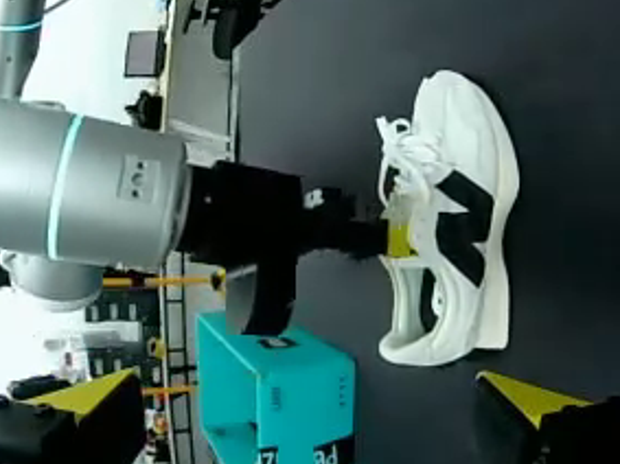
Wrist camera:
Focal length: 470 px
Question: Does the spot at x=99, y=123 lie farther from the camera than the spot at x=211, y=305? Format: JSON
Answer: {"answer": false}

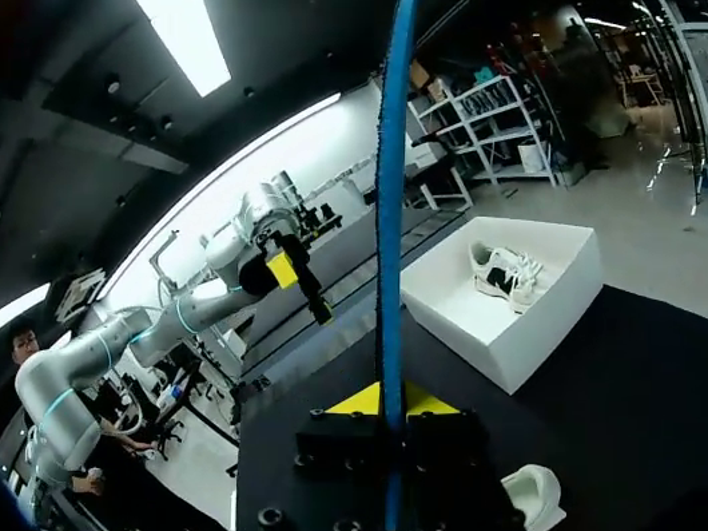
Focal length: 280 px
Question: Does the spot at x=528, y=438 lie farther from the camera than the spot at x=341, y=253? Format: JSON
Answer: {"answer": false}

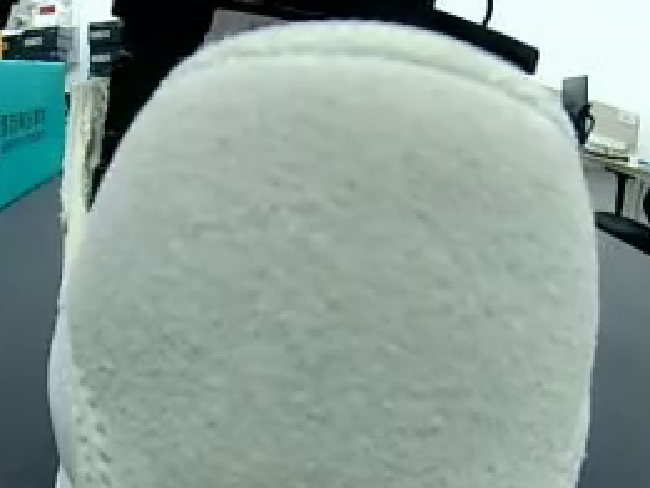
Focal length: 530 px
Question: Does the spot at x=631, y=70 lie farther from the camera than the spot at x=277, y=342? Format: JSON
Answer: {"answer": true}

